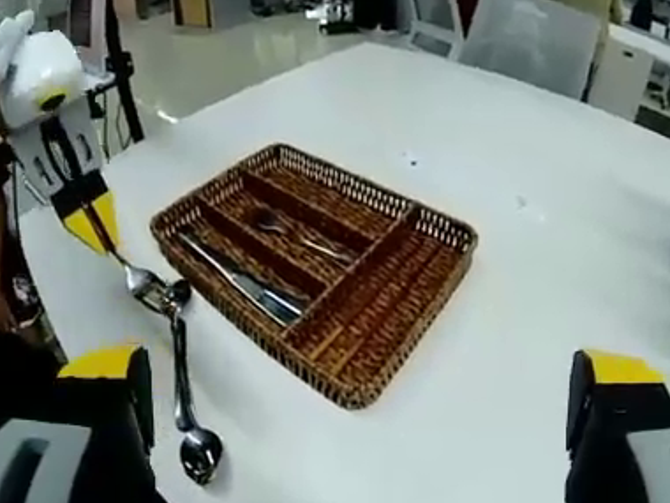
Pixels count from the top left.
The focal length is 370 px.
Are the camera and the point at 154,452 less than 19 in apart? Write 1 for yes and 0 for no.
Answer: 1
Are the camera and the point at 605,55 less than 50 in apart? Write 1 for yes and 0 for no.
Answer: 0
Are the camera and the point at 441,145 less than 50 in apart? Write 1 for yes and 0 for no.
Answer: 1
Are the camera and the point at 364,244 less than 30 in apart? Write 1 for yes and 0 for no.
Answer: 1
